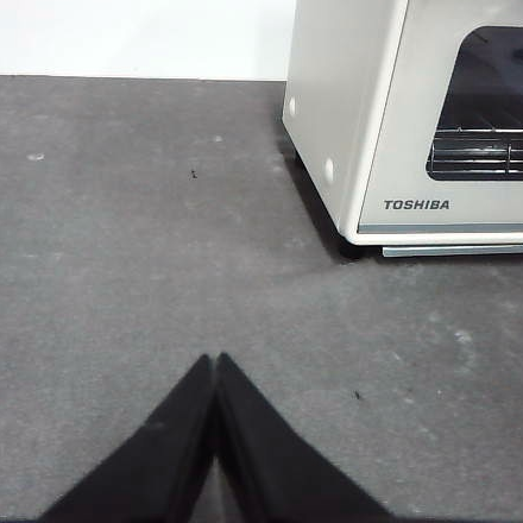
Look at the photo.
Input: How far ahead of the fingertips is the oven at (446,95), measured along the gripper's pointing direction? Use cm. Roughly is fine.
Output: 20 cm
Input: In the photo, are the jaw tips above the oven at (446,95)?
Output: No
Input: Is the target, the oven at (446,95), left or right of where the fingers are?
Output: Right
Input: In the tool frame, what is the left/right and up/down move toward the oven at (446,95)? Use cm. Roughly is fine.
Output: Right by 12 cm; up by 4 cm
